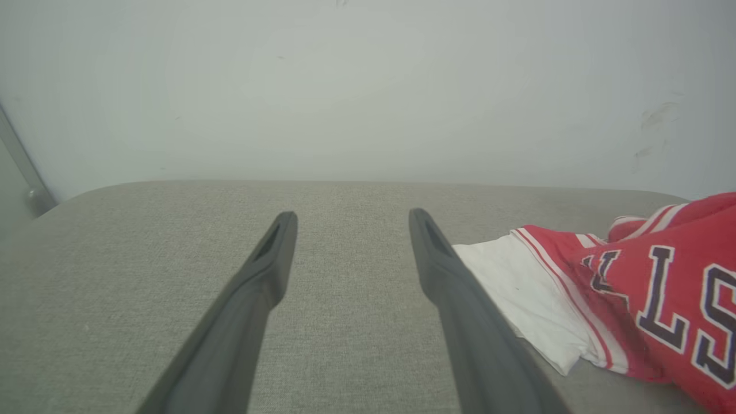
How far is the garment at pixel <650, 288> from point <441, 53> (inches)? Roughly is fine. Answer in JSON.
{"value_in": 19}
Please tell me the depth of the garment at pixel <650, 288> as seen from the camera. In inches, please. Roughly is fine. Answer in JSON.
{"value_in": 7}
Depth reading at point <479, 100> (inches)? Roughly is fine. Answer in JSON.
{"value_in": 22}
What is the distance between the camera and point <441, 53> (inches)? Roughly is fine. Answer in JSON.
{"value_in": 21}
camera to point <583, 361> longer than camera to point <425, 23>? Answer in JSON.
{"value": false}
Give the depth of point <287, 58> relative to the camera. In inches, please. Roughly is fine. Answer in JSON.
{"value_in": 20}
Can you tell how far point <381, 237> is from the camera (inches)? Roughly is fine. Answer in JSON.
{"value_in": 13}
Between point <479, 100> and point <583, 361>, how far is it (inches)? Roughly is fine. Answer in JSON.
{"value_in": 19}
